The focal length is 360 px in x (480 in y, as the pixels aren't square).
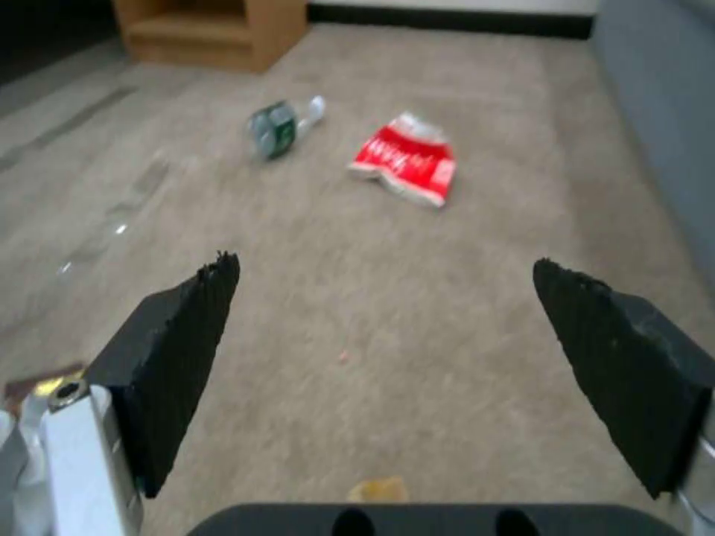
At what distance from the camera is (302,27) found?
42.71 inches

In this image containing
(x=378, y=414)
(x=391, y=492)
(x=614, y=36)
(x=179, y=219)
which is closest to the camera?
(x=391, y=492)

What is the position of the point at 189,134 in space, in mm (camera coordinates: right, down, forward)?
(-337, -201, 717)

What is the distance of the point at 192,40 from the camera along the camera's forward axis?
0.928 meters

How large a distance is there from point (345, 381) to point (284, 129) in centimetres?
38.9

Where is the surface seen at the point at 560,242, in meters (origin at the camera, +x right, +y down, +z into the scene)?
(0.276, -0.027, 0.492)

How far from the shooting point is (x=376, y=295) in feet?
1.440

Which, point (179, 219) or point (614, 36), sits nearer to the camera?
point (179, 219)

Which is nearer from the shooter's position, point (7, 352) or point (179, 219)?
point (7, 352)

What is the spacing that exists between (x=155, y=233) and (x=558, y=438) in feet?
1.773

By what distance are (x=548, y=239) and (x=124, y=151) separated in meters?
0.742

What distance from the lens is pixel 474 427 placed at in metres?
0.335

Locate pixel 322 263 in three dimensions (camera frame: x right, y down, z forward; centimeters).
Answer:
(-4.7, -0.6, 47.6)

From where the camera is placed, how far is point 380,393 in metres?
0.358

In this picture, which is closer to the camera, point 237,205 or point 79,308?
point 79,308

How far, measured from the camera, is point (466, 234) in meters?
0.507

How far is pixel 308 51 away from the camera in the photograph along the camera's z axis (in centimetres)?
101.2

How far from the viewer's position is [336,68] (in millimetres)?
925

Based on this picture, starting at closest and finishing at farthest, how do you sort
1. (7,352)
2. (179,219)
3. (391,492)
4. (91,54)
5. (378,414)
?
(391,492) < (378,414) < (7,352) < (179,219) < (91,54)

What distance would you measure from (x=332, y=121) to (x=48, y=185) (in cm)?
50.7

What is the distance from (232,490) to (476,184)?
472mm

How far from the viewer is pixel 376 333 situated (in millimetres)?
403

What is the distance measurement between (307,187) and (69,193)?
0.397 metres
